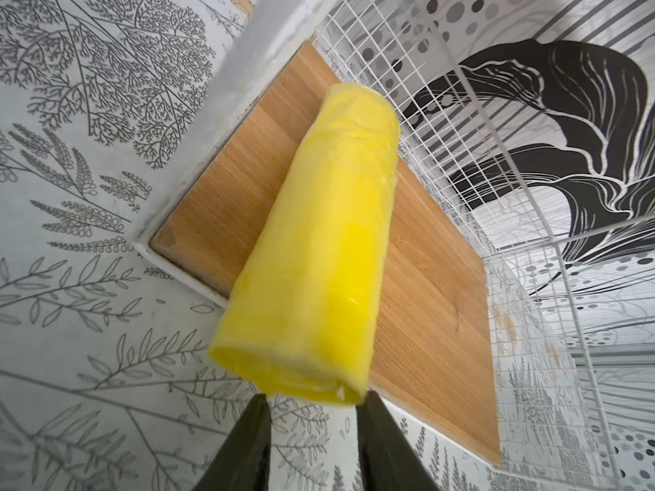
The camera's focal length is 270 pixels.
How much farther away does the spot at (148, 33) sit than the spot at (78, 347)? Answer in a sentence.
The spot at (148, 33) is farther by 4.8 cm.
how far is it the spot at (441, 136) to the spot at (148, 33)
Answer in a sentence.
They're about 33.7 cm apart.
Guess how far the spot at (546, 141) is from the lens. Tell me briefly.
About 35.1 cm.
